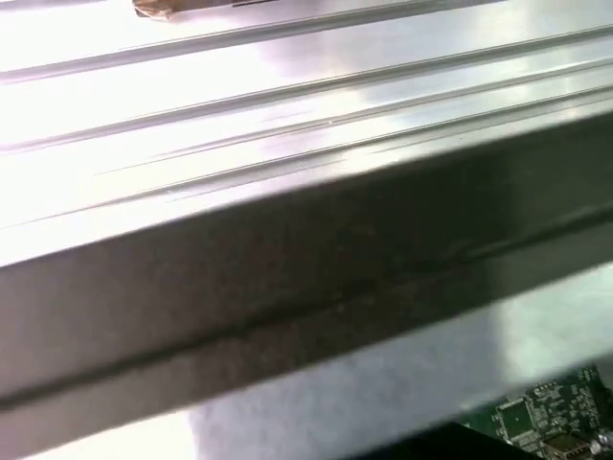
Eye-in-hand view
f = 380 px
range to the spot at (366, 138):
221 mm
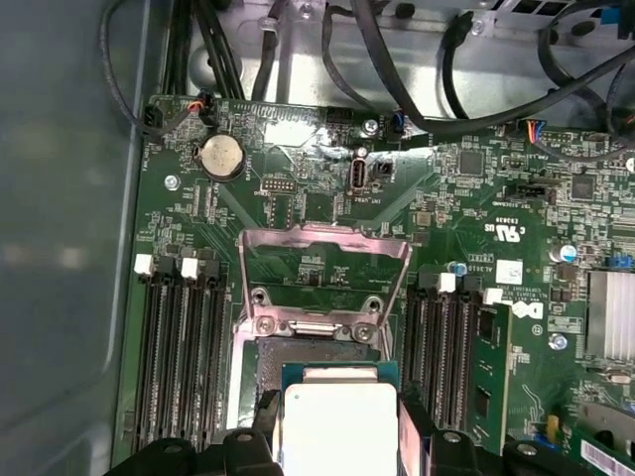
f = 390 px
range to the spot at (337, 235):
193 mm
